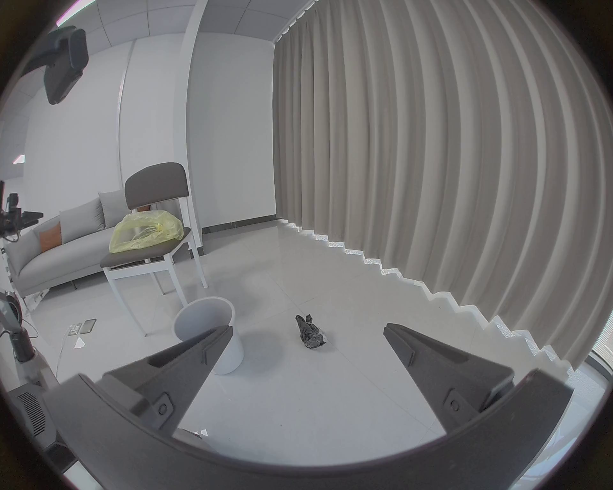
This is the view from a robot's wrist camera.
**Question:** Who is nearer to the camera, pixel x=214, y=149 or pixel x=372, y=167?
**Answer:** pixel x=372, y=167

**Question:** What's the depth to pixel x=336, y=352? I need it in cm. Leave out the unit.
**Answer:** 59.9

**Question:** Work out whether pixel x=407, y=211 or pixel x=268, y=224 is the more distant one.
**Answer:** pixel x=268, y=224

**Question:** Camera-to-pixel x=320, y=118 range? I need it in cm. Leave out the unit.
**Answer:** 133.6

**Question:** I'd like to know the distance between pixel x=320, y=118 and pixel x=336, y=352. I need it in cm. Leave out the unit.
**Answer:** 180.7

